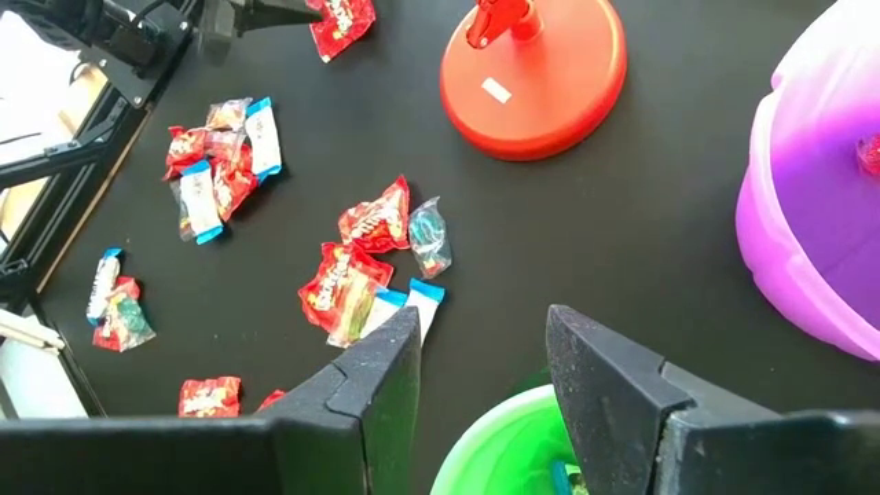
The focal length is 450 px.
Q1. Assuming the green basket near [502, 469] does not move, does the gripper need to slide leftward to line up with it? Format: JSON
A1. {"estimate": false}

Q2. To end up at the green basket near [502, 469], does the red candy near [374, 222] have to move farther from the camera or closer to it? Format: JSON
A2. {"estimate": "closer"}

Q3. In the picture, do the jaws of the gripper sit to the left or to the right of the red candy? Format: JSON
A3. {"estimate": "right"}

